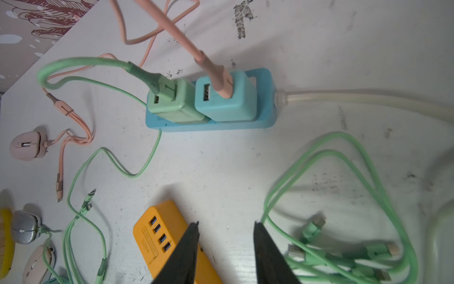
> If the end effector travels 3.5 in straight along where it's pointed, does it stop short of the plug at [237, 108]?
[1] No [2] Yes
1
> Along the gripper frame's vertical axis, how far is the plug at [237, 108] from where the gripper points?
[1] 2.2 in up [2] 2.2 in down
1
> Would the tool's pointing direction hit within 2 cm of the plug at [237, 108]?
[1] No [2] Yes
1
